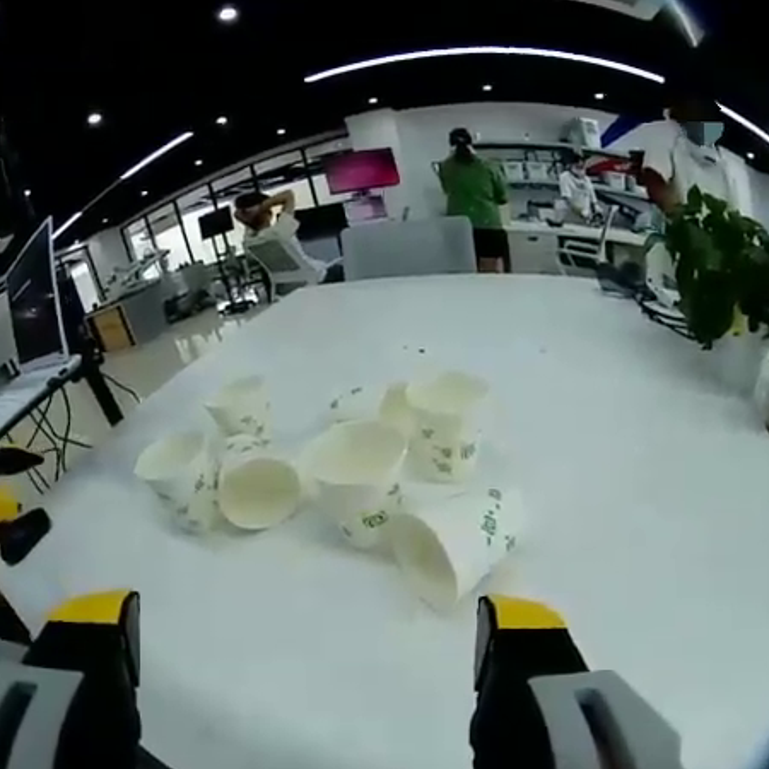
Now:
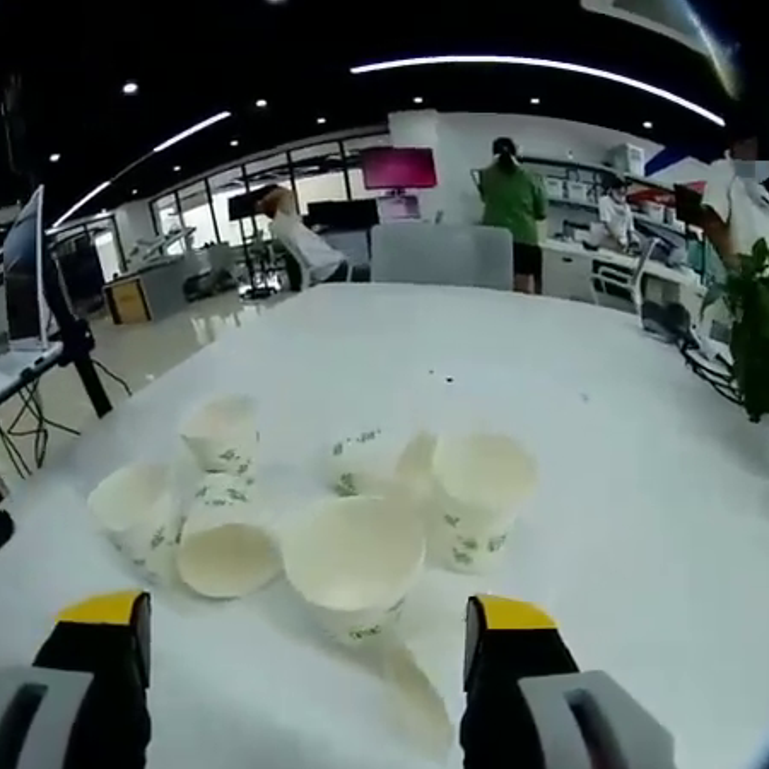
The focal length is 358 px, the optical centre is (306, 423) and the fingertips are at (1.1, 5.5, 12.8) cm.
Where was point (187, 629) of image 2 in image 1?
[228, 559]
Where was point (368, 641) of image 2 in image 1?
[380, 533]
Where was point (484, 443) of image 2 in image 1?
[446, 378]
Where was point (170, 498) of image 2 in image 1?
[204, 455]
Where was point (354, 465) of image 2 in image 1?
[348, 413]
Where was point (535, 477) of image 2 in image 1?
[487, 391]
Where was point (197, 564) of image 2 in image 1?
[234, 502]
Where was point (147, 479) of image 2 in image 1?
[182, 442]
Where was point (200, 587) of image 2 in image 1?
[238, 519]
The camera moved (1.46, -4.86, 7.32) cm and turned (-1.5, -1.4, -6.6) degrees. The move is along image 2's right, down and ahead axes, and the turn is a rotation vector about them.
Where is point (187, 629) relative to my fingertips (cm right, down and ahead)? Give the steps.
In image 1: (228, 559)
Lens distortion: too large to triangulate
Depth by eye ~ 22.4 cm
Right of the camera ~ -8.9 cm
Down from the camera ~ 15.4 cm
From the fingertips = (right, down, depth) - fingertips = (-8.9, 15.4, 22.4) - (1.1, 5.5, 12.8) = (-10.0, 9.9, 9.6) cm
Between the fingers? no
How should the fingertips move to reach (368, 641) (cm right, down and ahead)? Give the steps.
In image 1: (380, 533)
Lens distortion: too large to triangulate
Depth by eye ~ 19.6 cm
Right of the camera ~ 3.9 cm
Down from the camera ~ 14.0 cm
From the fingertips = (right, down, depth) - fingertips = (3.9, 14.0, 19.6) - (1.1, 5.5, 12.8) = (2.8, 8.5, 6.8) cm
Between the fingers? no
